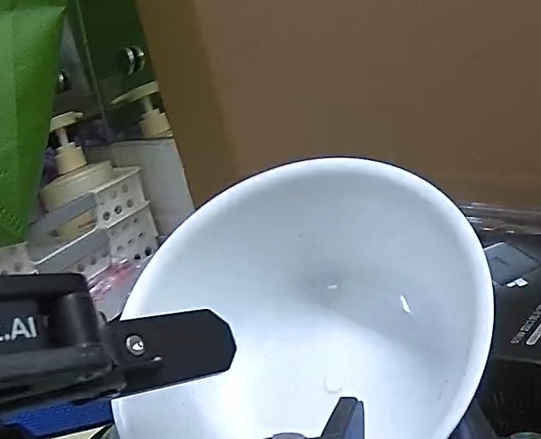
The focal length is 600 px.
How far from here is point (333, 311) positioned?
0.169 metres

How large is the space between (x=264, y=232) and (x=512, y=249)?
128mm

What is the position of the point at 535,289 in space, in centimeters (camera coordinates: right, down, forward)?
(9.6, 2.5, 20.5)

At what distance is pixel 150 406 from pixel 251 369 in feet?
0.103

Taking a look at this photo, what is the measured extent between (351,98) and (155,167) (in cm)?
27.3

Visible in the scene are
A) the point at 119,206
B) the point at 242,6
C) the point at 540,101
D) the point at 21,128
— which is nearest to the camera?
the point at 540,101

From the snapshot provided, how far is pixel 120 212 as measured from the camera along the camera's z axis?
57.2cm

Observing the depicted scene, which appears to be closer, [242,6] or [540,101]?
[540,101]

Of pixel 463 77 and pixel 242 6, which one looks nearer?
pixel 463 77

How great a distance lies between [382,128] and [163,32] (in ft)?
0.689

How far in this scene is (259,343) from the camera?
0.172 m

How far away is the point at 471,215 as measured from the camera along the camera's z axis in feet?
0.986

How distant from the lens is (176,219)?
1.892 ft

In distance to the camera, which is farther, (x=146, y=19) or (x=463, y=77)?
(x=146, y=19)

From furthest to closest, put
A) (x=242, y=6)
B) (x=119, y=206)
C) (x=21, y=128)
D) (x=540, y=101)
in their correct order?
(x=119, y=206) → (x=21, y=128) → (x=242, y=6) → (x=540, y=101)

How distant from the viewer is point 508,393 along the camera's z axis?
0.176 meters

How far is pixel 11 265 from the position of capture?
49.2 centimetres

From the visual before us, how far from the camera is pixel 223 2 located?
39.3 centimetres

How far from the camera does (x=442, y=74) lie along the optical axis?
295 millimetres

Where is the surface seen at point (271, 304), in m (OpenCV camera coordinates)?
(0.000, 0.024, 0.174)

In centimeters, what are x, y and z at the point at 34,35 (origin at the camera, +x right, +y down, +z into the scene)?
(-18.5, -14.0, 42.8)

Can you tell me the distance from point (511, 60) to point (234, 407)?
20.3 cm

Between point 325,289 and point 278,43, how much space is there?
23.9cm
